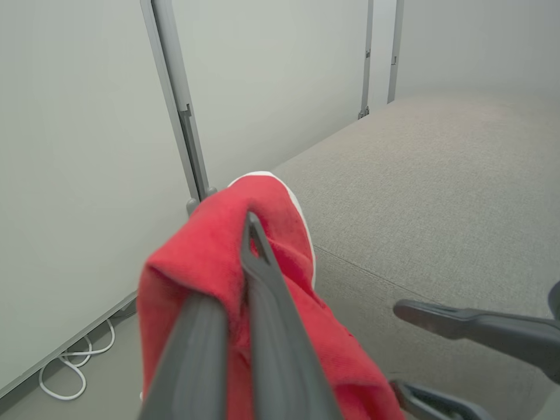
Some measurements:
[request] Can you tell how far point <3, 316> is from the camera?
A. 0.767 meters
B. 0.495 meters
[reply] B.
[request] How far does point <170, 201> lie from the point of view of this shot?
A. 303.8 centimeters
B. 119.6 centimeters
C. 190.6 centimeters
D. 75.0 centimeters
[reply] D.
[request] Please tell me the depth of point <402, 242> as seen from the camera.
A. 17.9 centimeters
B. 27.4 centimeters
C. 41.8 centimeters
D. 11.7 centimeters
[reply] C.
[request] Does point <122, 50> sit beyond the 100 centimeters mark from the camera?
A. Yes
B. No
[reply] B.
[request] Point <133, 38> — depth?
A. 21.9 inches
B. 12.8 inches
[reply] A.
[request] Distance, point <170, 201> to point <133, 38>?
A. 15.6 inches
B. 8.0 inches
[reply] A.
